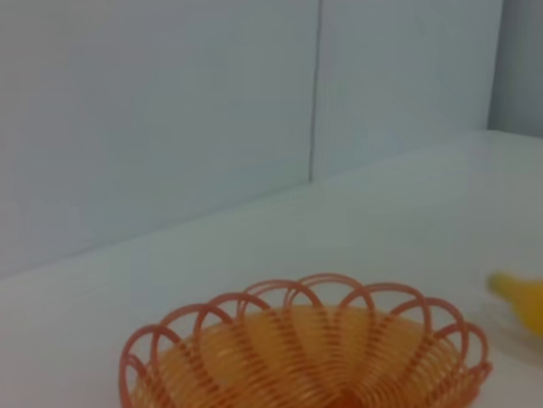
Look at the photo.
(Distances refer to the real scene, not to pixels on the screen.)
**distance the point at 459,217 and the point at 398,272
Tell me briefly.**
roughly 144 millimetres

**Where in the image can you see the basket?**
304,387

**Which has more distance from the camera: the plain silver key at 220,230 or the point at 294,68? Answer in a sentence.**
I can't tell, because I don't see any plain silver key.

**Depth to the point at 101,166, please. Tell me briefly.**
About 533 millimetres from the camera.

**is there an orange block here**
no

